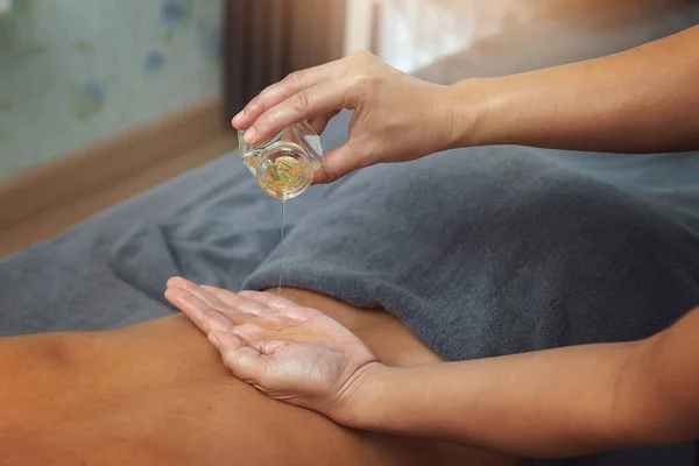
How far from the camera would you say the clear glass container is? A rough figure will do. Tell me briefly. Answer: Somewhere near 97 cm.
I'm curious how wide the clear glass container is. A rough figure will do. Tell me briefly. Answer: Probably around 6 cm.
